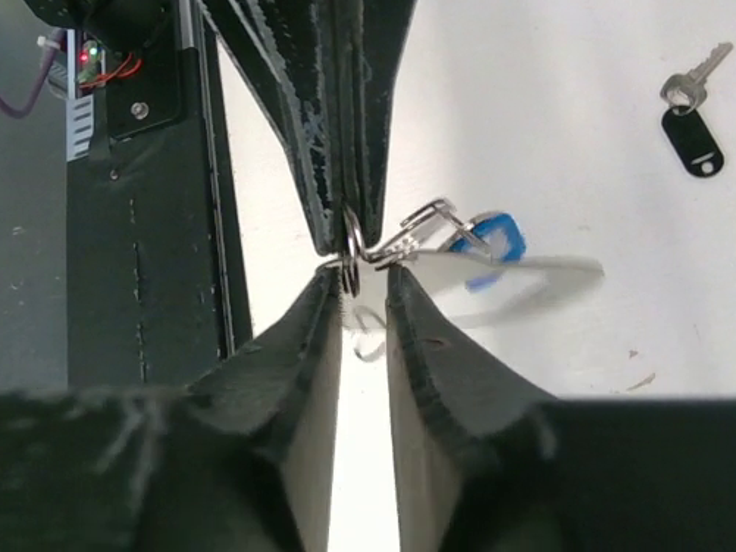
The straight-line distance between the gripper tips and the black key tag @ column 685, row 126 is 0.31 metres.
